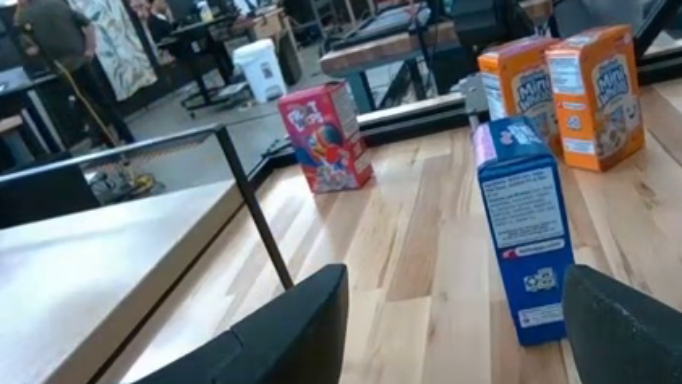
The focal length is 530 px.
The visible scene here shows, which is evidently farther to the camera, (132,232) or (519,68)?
(519,68)

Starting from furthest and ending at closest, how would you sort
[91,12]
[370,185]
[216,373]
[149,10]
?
1. [149,10]
2. [91,12]
3. [370,185]
4. [216,373]

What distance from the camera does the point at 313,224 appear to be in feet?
1.94

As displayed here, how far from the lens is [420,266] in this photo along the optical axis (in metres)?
0.44

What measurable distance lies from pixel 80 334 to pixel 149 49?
4.70 meters

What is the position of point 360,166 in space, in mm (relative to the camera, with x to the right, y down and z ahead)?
(26, -31, 642)

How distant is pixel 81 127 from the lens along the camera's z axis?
399.5 centimetres

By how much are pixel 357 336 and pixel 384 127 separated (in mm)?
435

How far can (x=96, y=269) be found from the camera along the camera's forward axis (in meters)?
0.26

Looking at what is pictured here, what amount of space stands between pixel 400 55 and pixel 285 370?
174.7 cm

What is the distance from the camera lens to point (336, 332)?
0.309 feet

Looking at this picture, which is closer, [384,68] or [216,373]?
[216,373]

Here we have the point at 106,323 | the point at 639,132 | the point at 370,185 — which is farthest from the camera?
the point at 370,185

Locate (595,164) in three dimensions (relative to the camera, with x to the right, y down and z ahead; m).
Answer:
(0.243, -0.026, 0.473)

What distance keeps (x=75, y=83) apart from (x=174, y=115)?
947 millimetres

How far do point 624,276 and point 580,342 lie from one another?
289 mm

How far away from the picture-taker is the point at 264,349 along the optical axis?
0.232 ft

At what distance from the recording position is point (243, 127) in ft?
15.77

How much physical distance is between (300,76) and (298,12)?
1.829 ft

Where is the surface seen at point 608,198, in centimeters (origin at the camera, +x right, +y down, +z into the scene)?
(23.4, 0.6, 43.1)

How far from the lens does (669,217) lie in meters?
0.38

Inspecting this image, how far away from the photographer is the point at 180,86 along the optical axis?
4.84m

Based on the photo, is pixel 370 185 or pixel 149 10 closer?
pixel 370 185
